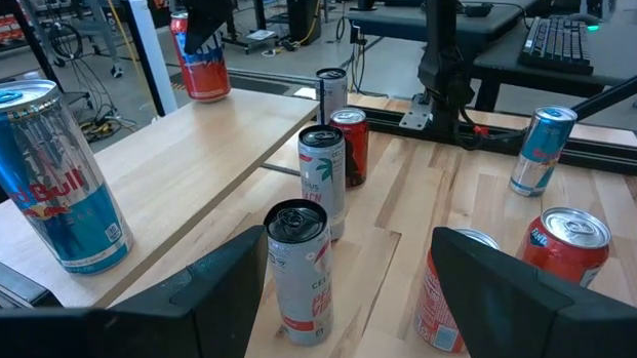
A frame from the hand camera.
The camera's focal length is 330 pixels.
which is nearer, the spot at column 166, row 102 or the spot at column 601, row 30 spot at column 601, row 30
For this image, determine the depth of the spot at column 58, row 209. In centimeters, please. 21.6
Depth to the spot at column 299, row 194, please. In centimeters, please. 56.2
Estimate how far from the lens the spot at column 221, row 173 is. In centimeters, please. 36.0
Ranking the spot at column 8, row 33 and the spot at column 183, row 207 by distance from the camera, which comes out farther? spot at column 8, row 33
Next, the distance between the spot at column 58, row 209 and the spot at column 166, row 102. In centimeters, please. 271.5
